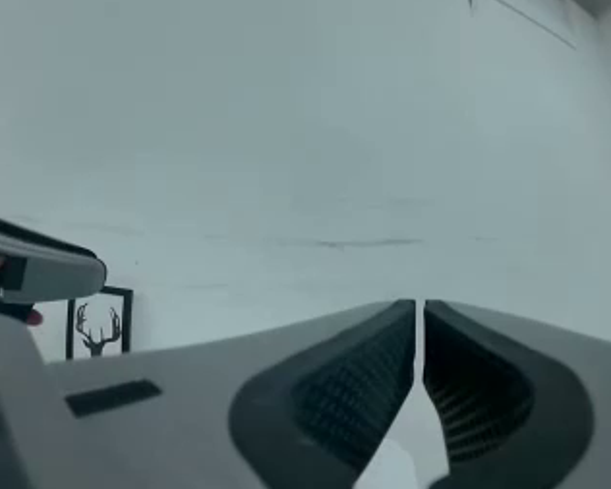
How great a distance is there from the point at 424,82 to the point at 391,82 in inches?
4.90

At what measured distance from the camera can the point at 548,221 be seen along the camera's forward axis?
91.1 cm

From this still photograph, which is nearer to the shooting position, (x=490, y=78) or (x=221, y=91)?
(x=221, y=91)

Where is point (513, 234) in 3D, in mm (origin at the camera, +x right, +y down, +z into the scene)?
(718, 5, 873)

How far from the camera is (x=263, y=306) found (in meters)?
0.746

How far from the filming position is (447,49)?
2.540ft

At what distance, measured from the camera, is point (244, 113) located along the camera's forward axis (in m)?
0.699

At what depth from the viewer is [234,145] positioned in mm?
704

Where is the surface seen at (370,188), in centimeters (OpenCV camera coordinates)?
(16.8, -14.6, 76.7)

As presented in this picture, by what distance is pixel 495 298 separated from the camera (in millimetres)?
875

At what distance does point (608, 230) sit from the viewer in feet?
3.323

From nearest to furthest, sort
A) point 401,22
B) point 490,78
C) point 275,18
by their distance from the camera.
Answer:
point 275,18
point 401,22
point 490,78

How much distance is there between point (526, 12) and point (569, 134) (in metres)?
0.687

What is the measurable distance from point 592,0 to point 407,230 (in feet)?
7.977

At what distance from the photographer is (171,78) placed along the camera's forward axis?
662 millimetres

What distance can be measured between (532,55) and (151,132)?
1505 millimetres

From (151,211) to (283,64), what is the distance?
0.480 meters

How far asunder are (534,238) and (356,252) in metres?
0.726

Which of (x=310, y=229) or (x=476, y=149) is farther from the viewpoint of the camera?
(x=476, y=149)

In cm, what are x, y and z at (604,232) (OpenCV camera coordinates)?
(147.2, 5.7, 100.2)

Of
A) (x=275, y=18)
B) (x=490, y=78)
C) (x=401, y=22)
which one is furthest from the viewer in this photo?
(x=490, y=78)

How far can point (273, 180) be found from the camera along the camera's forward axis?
726 millimetres
